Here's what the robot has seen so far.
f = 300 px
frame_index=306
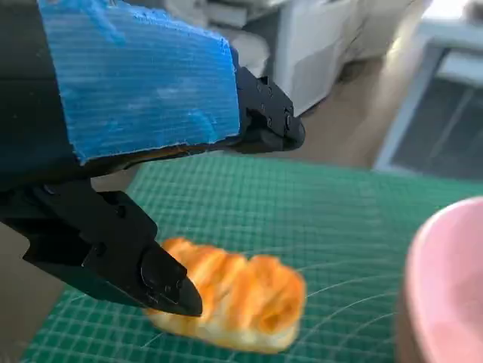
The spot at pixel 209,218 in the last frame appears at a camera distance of 30.9 cm.
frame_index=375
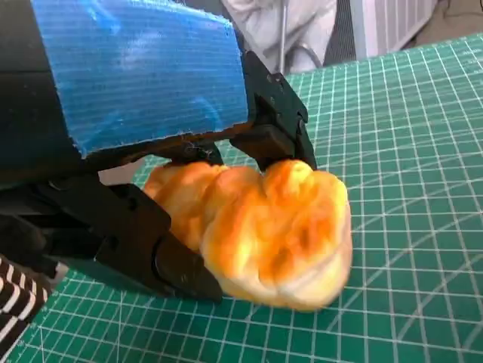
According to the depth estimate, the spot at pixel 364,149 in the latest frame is 20.3 cm from the camera.
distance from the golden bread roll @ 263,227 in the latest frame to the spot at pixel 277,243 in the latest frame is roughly 0.9 cm
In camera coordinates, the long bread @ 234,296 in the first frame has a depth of 19.5 cm.
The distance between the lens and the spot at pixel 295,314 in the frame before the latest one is 20.0 cm.
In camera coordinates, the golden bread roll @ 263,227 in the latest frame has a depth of 13.1 cm.
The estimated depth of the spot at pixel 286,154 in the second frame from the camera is 13.9 cm.
